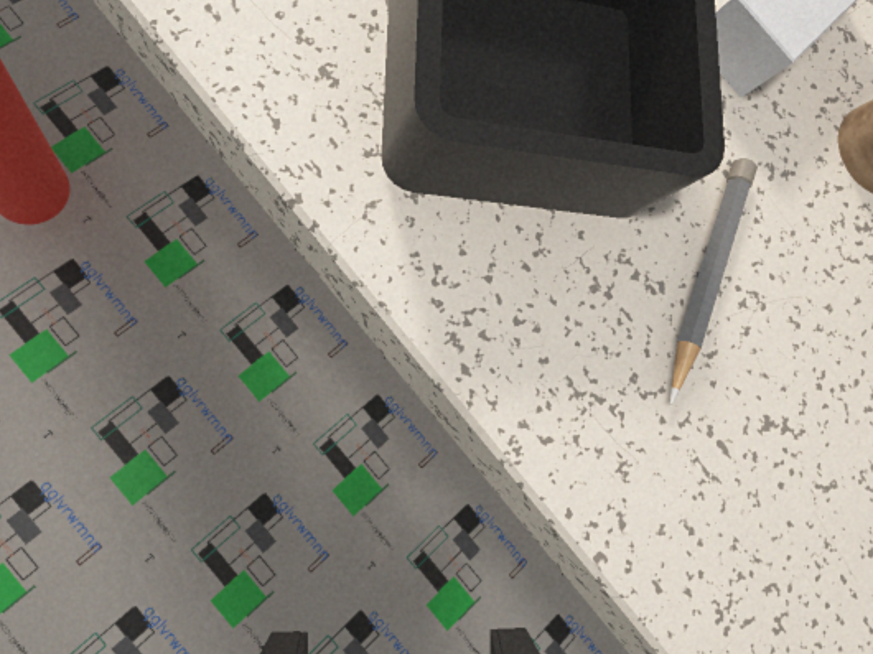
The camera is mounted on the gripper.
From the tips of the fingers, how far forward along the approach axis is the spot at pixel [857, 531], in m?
0.075 metres

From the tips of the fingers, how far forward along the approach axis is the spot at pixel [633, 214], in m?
0.092 metres

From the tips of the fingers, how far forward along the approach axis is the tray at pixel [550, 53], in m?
0.107 metres

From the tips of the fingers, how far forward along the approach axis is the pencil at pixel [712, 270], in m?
0.087 metres

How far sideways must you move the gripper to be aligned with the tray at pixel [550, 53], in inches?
2.0 inches right

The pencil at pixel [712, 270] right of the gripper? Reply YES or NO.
YES

